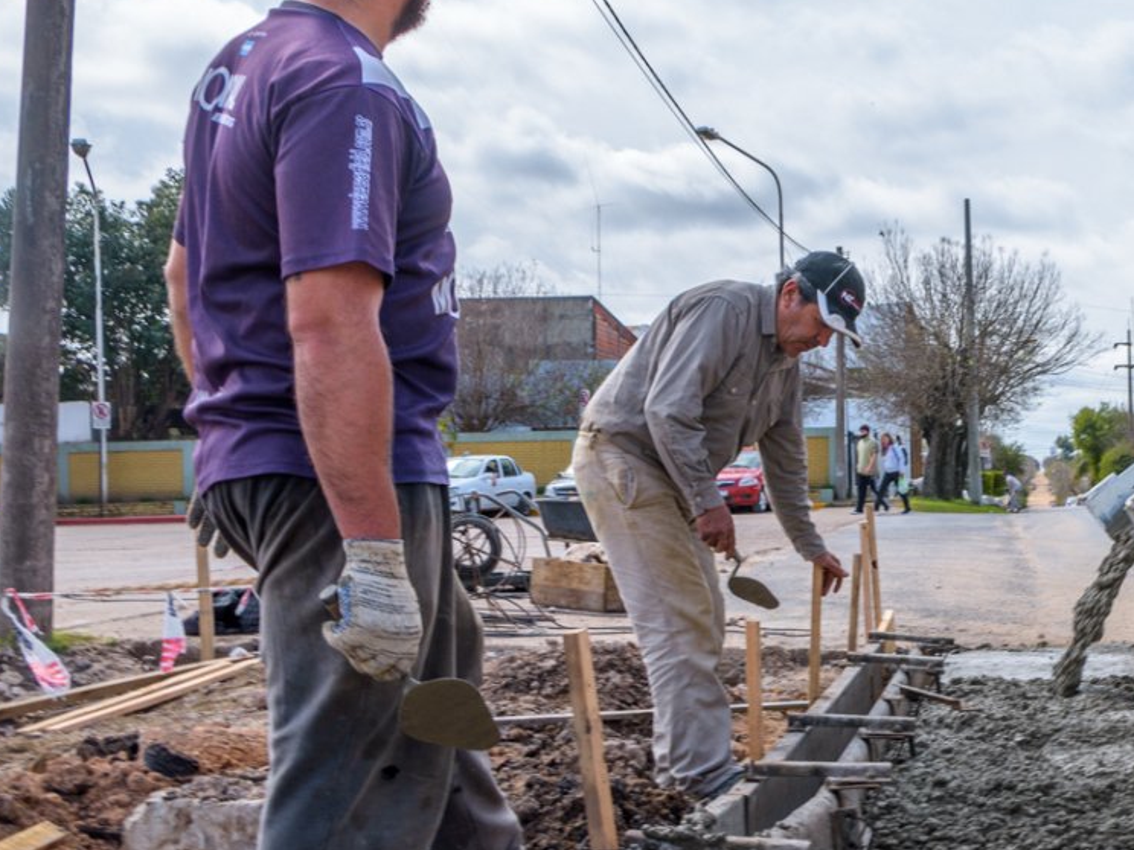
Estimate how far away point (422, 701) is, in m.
2.50
